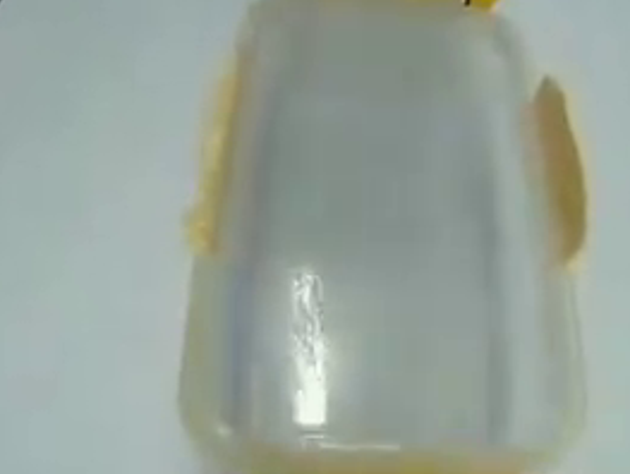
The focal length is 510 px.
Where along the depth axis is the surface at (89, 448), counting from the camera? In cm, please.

17.5 centimeters, roughly.

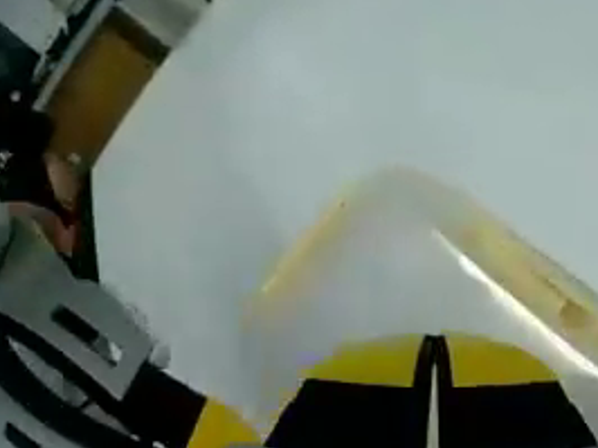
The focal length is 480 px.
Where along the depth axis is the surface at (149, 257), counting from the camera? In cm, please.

45.1 centimeters, roughly.

